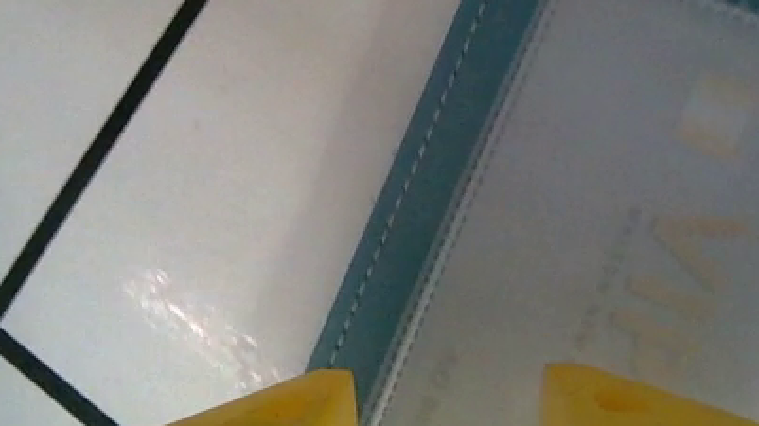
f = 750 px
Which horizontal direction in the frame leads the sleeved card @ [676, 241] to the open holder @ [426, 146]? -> left
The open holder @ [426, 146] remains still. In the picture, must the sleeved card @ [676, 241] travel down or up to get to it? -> up
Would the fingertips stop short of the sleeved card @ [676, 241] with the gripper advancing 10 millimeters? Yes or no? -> yes
